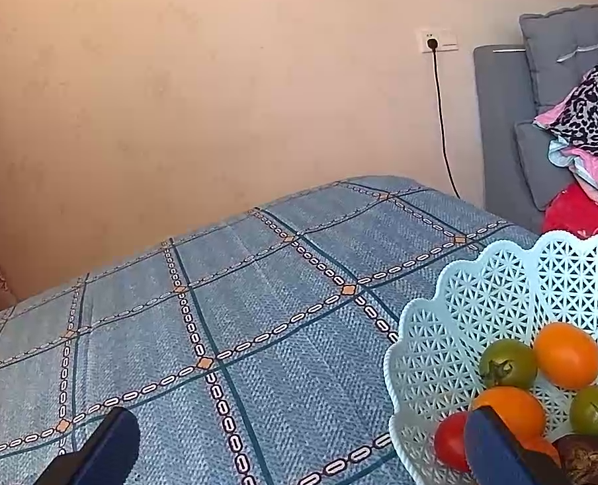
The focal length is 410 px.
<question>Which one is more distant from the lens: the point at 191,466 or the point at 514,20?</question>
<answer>The point at 514,20 is the more distant one.</answer>
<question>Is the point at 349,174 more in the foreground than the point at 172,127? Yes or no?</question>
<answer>No</answer>
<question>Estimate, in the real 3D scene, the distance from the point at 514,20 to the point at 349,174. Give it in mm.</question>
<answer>approx 1008mm</answer>
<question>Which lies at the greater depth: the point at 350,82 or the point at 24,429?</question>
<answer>I'd go with the point at 350,82.</answer>
